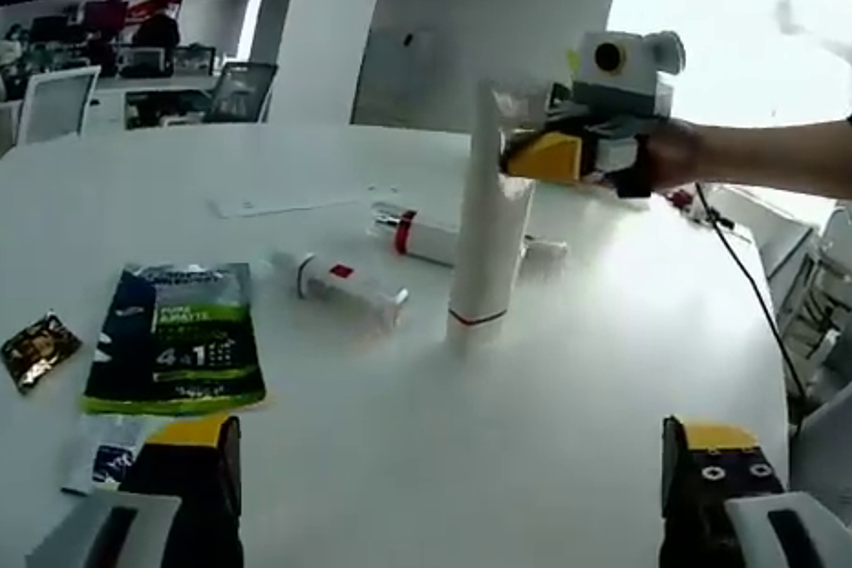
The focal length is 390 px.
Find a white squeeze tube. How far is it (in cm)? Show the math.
Pixel: (496, 201)
Edge pixels: (460, 213), (525, 222)
Size in the image = √((525 − 460)² + (222 − 213)²) = 66 px
Real size ≈ 4.0 cm
Depth = focal length × real size ÷ size in the image = 390 × 4.0 ÷ 66 = 23.6 cm
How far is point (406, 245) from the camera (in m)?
0.390
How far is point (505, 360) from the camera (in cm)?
27.2
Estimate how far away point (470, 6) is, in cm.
277.4
